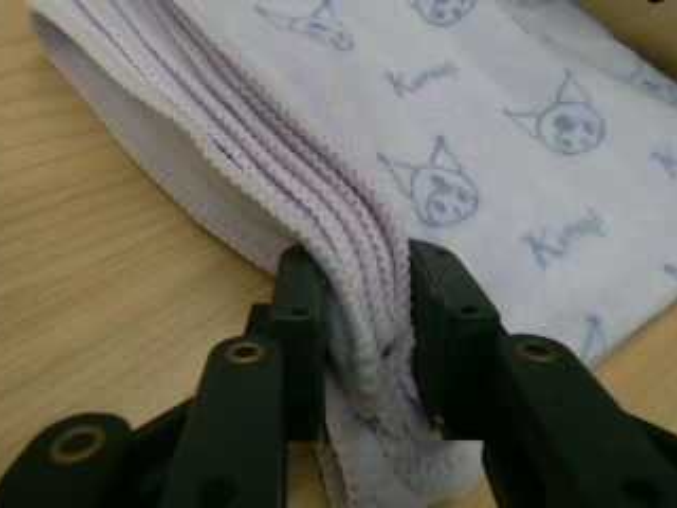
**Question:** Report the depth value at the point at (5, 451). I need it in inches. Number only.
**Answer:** 3.5

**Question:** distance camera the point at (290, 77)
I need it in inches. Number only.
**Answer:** 4.5

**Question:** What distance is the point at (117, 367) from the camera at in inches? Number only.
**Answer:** 4.0

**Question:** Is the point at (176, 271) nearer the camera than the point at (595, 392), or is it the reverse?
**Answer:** point at (595, 392)

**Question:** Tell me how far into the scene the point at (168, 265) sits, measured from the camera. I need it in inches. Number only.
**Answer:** 4.5

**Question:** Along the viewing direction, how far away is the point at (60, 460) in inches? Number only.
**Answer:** 2.0

